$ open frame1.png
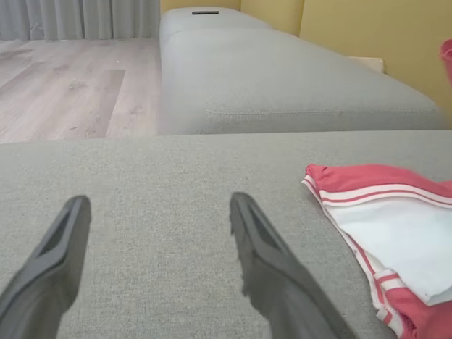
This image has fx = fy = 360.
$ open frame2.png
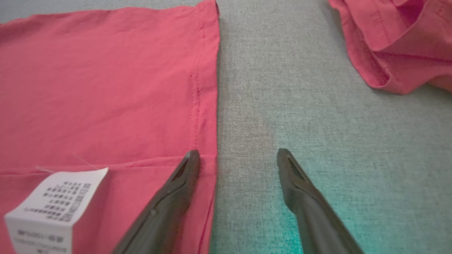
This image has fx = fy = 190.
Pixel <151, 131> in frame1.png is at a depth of 145.4 cm.
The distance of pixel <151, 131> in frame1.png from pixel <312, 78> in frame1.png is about 78.7 cm.
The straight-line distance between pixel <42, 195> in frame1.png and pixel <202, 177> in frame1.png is 16.9 cm.
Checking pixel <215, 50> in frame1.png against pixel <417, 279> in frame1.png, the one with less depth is pixel <417, 279> in frame1.png.
